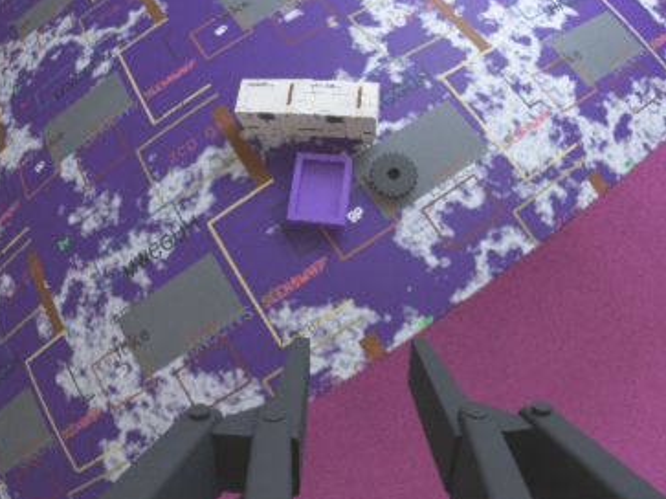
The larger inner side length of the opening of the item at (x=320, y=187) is 6.2 cm.
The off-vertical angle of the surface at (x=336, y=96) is 90°.
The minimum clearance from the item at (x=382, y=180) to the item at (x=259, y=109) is 2.3 cm.
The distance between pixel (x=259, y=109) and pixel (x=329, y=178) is 10.8 cm.
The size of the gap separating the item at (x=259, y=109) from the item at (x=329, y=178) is 3.0 cm.
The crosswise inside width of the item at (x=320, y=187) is 4.7 cm.
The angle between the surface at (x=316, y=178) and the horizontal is 0°.
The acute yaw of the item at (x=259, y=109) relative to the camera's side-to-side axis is 7°.
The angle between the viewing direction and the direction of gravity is 12°.
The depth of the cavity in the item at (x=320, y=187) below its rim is 1.1 cm.
